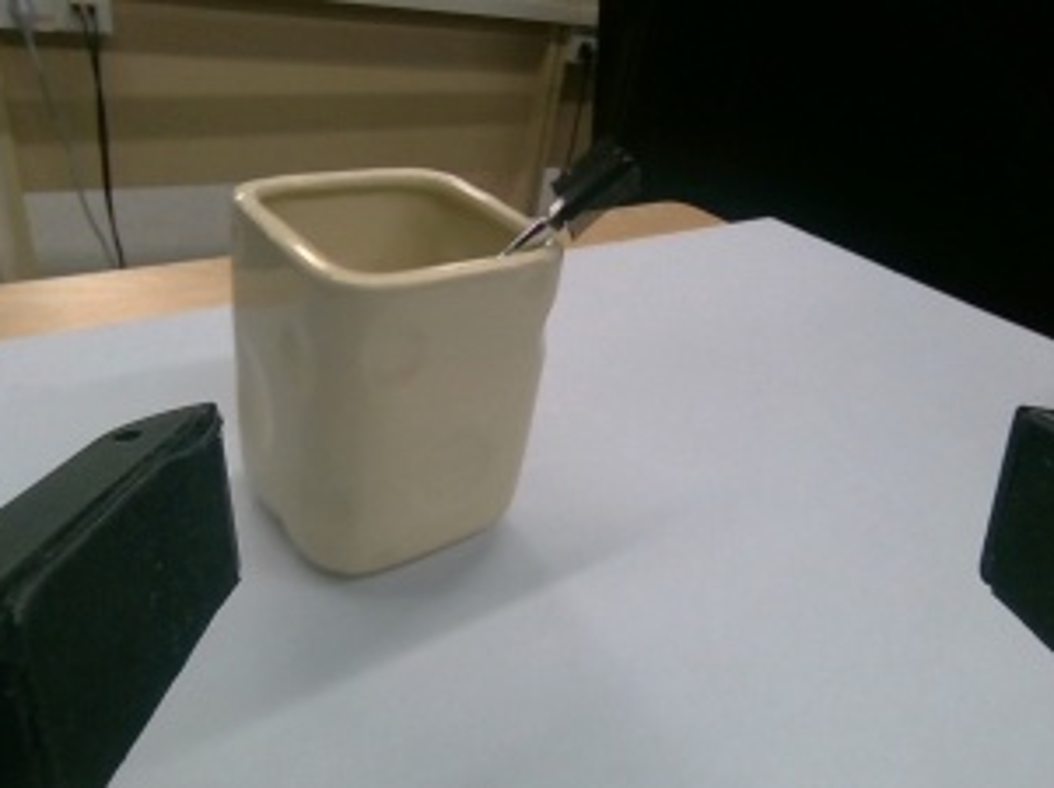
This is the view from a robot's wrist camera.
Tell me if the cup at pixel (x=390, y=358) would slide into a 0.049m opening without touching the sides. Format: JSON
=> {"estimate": false}
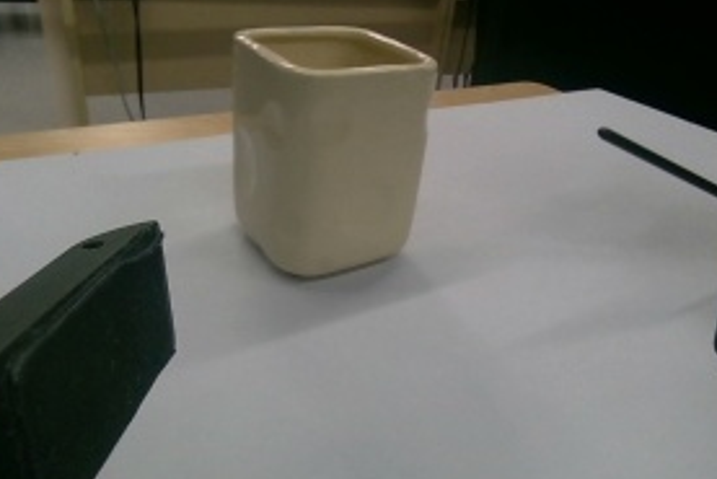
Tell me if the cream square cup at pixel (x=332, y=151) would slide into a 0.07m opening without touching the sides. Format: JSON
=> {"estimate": false}
